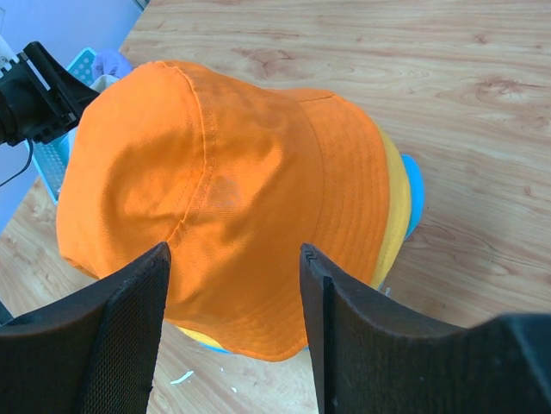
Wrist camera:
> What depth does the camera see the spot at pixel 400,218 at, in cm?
24.9 centimeters
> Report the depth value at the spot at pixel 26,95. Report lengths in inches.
15.3 inches
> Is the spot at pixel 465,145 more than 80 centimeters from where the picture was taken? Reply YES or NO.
NO
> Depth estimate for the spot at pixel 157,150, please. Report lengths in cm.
18.9 centimeters
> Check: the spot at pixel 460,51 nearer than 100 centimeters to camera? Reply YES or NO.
YES
